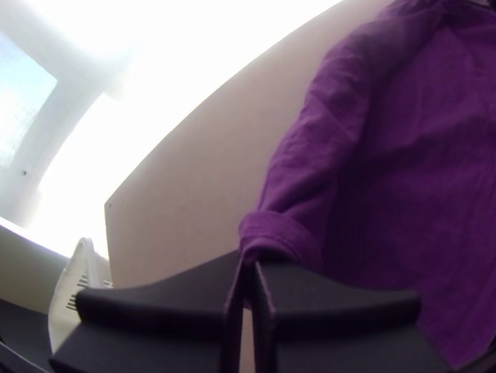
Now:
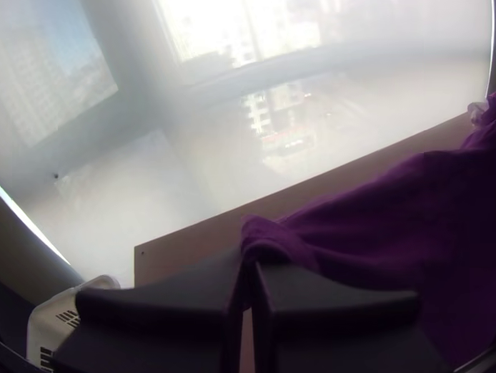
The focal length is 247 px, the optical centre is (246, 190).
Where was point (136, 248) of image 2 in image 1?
[106, 204]
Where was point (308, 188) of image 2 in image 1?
[242, 76]
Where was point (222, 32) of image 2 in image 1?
out of view
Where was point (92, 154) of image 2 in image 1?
[49, 140]
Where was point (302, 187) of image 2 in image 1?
[236, 77]
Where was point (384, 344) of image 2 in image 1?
on the gripper
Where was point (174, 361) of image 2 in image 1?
on the gripper
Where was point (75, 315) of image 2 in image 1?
hidden
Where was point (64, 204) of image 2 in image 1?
[46, 199]
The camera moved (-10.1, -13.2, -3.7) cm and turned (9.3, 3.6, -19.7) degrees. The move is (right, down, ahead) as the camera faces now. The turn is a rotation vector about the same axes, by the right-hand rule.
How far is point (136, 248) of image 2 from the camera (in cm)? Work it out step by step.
In image 1: (106, 204)
Lens distortion: too large to triangulate
Depth ≈ 49.4 cm
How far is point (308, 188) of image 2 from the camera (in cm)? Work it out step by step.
In image 1: (242, 76)
Lens distortion: too large to triangulate
Depth ≈ 49.1 cm
